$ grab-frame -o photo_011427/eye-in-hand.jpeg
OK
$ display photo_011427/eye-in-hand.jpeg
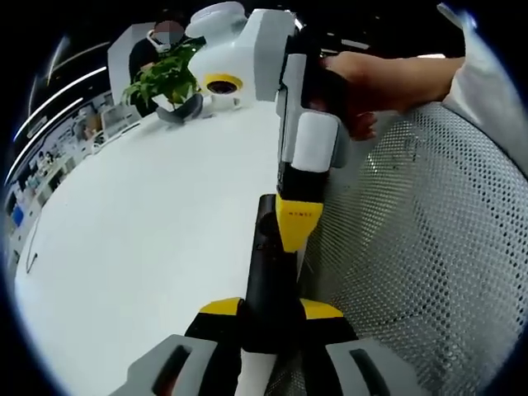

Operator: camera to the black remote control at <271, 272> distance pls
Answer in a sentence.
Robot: The black remote control at <271, 272> appears at a camera distance of 11.3 cm.
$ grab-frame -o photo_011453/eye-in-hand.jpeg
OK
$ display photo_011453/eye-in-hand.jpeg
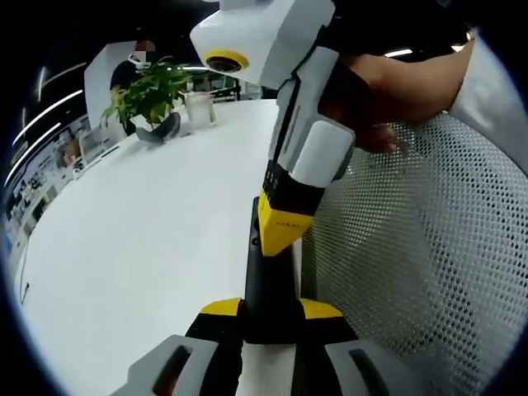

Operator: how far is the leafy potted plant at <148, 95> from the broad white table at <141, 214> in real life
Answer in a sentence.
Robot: As the crow flies, the broad white table at <141, 214> to the leafy potted plant at <148, 95> is 47.7 cm.
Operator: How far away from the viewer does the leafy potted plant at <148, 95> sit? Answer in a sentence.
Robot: The depth of the leafy potted plant at <148, 95> is 36.9 cm.
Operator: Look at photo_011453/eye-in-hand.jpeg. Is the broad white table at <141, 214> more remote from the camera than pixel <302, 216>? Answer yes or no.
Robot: yes
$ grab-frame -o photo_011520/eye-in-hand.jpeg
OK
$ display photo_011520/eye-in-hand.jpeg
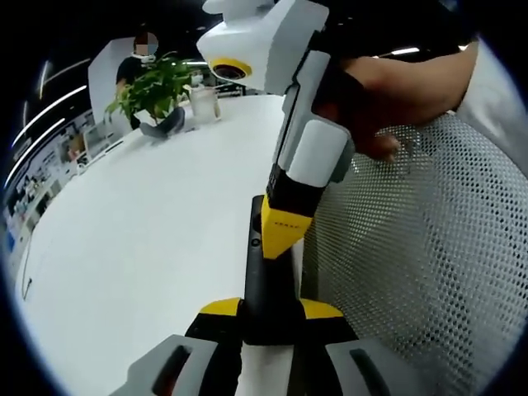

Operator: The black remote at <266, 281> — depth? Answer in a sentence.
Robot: Along the camera's viewing axis, the black remote at <266, 281> is 11.1 cm out.
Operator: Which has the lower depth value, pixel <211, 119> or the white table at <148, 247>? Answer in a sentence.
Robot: Checking pixel <211, 119> against the white table at <148, 247>, the one with less depth is the white table at <148, 247>.
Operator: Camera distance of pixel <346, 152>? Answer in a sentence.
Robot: Relative to the camera, pixel <346, 152> sits at a depth of 8.2 cm.
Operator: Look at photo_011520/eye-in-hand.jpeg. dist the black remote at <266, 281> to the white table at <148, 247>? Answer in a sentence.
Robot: The 3D distance between the black remote at <266, 281> and the white table at <148, 247> comes to 15.0 cm.
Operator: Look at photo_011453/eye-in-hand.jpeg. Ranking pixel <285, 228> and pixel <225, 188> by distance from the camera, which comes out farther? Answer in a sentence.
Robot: Between pixel <225, 188> and pixel <285, 228>, the one that lies farther from the camera is pixel <225, 188>.
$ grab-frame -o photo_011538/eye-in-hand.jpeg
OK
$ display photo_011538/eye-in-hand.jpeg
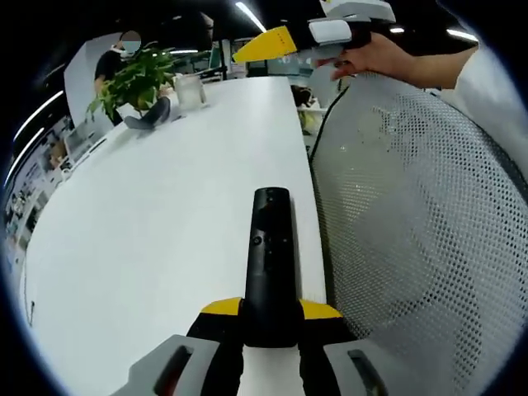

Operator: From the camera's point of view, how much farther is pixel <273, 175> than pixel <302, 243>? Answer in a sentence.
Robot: Relative to the camera, pixel <273, 175> is deeper than pixel <302, 243> by 6.6 cm.
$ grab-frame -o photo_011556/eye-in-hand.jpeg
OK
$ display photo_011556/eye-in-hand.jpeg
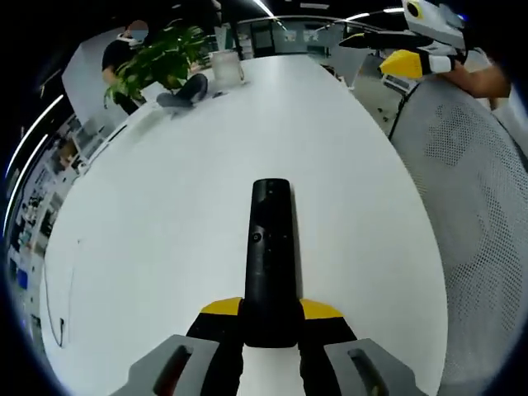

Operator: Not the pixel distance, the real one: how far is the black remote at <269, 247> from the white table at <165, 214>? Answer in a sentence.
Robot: In the real scene, the black remote at <269, 247> and the white table at <165, 214> are separated by 15.1 cm, point to point.
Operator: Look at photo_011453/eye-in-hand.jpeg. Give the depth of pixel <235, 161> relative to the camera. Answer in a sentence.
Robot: Relative to the camera, pixel <235, 161> sits at a depth of 31.5 cm.
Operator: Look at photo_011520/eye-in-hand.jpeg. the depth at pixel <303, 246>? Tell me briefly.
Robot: Looking through the camera, pixel <303, 246> is about 16.4 cm away.
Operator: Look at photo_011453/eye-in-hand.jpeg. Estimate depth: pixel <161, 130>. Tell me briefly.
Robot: Measured from the camera, pixel <161, 130> is 45.6 cm away.
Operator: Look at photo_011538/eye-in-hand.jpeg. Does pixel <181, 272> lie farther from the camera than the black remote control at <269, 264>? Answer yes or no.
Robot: yes
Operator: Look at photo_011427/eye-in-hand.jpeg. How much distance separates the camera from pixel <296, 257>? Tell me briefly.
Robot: Pixel <296, 257> sits 12.5 cm from the camera.
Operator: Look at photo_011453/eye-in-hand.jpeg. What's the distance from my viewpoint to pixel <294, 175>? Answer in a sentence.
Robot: The estimated depth of pixel <294, 175> from the camera is 8.2 cm.
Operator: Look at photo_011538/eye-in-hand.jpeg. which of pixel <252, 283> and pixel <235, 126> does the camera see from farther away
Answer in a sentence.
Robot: Between pixel <235, 126> and pixel <252, 283>, the one that lies farther from the camera is pixel <235, 126>.
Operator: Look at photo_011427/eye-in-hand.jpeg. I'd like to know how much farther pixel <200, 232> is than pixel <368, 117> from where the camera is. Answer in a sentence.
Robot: From the viewpoint, pixel <200, 232> is farther than pixel <368, 117> by approximately 6.9 cm.
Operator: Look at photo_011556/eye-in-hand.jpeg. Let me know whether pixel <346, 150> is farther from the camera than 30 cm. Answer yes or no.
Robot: no
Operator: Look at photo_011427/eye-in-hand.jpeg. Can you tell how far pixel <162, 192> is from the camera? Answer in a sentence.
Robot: Seen from the camera, pixel <162, 192> lies at a depth of 22.6 cm.
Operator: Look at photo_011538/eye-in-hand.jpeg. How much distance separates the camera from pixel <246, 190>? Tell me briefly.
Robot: The depth of pixel <246, 190> is 20.7 cm.
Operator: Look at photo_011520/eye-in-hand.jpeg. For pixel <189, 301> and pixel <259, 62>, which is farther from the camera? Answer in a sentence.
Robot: Between pixel <189, 301> and pixel <259, 62>, the object deeper in the scene is pixel <189, 301>.
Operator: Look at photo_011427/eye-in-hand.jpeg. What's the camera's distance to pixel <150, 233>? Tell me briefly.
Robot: Pixel <150, 233> lies at roughly 17.4 cm from the camera.
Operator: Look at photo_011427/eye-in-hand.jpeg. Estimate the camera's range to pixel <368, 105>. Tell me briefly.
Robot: The camera sees pixel <368, 105> at a depth of 10.0 cm.
